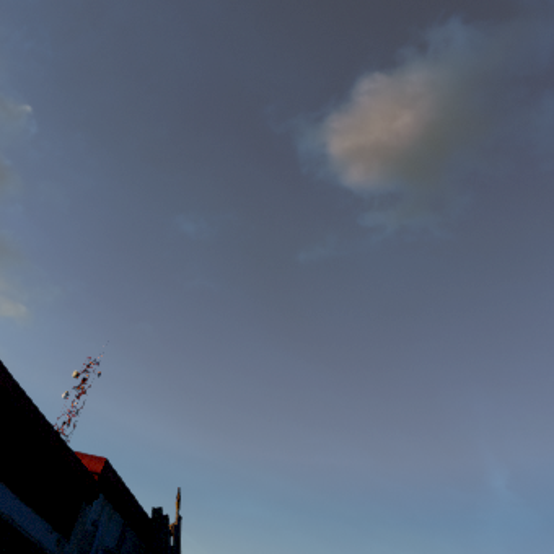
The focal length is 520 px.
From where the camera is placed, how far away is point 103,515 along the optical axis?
19.8 ft

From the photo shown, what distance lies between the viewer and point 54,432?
468cm

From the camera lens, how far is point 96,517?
5.88 meters

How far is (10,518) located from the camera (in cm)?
427
